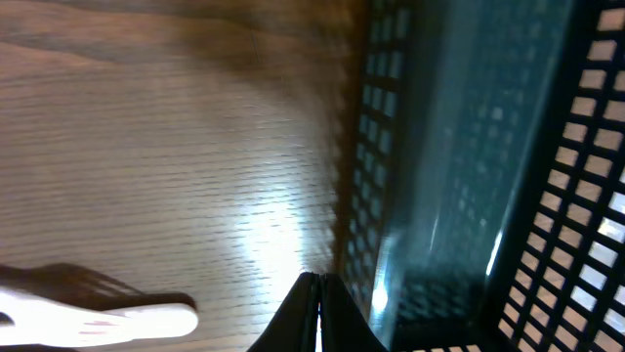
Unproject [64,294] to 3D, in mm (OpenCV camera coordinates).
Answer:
(-132, 62, 166)

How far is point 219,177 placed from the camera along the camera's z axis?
158 mm

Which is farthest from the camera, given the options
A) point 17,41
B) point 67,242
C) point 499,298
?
point 499,298

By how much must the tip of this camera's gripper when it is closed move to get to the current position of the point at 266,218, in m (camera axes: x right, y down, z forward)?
(-0.025, -0.011, 0.074)

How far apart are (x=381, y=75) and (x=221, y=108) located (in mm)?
74

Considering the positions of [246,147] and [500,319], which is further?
[500,319]

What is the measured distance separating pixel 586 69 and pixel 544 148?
0.04 m

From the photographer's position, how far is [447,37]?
0.15m

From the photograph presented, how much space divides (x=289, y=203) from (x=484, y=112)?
0.11 metres

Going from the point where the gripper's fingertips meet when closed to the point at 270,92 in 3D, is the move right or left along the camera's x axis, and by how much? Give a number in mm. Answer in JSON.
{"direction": "left", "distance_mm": 20}

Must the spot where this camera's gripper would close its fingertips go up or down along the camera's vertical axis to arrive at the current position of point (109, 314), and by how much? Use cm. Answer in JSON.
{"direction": "down", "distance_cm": 3.6}

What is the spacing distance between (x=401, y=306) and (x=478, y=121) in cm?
12.0

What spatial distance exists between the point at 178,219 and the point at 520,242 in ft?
0.63

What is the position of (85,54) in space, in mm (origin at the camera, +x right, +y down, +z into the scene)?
(-95, -51, 130)

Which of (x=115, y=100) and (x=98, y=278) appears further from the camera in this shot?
(x=98, y=278)

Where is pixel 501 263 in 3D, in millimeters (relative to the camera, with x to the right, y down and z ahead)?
(115, 54, 194)

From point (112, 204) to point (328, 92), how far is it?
0.12 m

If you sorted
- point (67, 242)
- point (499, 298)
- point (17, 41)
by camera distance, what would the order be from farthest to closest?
1. point (499, 298)
2. point (67, 242)
3. point (17, 41)

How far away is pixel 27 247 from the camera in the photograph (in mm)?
154

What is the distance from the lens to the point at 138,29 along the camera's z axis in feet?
0.43

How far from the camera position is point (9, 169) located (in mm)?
141

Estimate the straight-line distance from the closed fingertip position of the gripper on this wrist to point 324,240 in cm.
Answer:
8.5

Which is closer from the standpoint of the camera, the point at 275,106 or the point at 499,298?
the point at 275,106

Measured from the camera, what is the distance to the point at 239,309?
0.614 ft

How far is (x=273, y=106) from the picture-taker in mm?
150

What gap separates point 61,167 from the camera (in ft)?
0.47

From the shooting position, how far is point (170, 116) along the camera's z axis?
0.14 m
